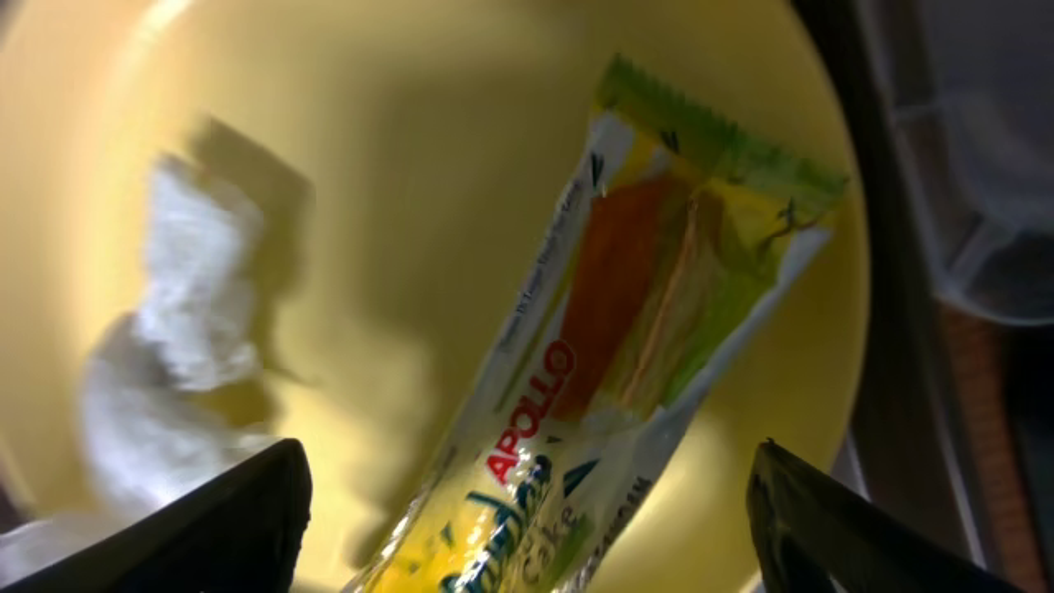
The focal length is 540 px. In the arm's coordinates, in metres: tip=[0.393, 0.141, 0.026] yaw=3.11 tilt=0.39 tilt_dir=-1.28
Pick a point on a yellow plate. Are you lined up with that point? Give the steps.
Yellow plate: at (389, 109)
Where the gripper would land: (530, 463)
Offset right in the image ≈ -0.037 m
Offset up in the image ≈ 0.077 m
Image right, in the arm's axes = (cos(yaw), sin(yaw)) = (cos(3.11), sin(3.11)) = (-1.000, 0.032)
Image up, in the arm's axes = (-sin(yaw), cos(yaw)) = (-0.032, -1.000)
Move = offset right × image right + offset up × image up = -0.037 × (-1.000, 0.032) + 0.077 × (-0.032, -1.000) = (0.035, -0.078) m
Goal = tip + move = (0.393, 0.141) + (0.035, -0.078) = (0.428, 0.063) m
Distance to move = √(0.035² + (-0.078)²) = 0.085 m
Lined up (within 0.02 m)? 0.085 ≥ 0.02, so no
